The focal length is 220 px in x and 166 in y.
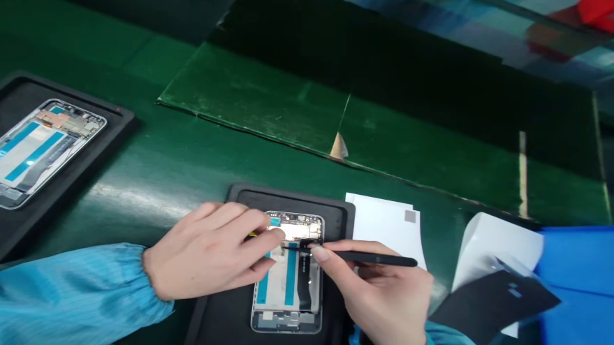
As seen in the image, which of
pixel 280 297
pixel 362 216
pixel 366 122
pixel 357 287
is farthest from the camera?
pixel 366 122

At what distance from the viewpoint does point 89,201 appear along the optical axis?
0.183 metres

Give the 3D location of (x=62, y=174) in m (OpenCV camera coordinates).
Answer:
(-0.253, -0.002, 0.167)

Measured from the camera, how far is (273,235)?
0.189 meters

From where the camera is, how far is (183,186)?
0.237 metres

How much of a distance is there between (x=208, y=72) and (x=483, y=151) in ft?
1.448

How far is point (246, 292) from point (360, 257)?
0.409 feet

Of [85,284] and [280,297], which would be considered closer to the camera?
[85,284]

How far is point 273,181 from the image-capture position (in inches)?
11.43

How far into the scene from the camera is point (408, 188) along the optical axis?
37.0cm

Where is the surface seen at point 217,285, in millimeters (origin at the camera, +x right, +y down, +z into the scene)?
(-68, 120, 154)

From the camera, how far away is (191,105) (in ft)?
0.879

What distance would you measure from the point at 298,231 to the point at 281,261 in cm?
4.8

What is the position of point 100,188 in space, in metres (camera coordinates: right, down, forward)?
(-0.232, 0.021, 0.193)

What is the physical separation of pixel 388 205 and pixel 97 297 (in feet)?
1.141

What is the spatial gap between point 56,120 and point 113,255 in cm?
21.5

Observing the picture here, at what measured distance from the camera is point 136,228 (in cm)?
19.4

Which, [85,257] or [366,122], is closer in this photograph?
[85,257]

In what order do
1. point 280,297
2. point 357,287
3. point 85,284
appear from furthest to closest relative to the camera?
point 280,297 > point 357,287 > point 85,284

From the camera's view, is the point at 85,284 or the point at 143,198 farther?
the point at 143,198

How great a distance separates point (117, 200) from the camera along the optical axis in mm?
196

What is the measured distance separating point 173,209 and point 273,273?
147 mm

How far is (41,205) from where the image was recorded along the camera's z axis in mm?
146
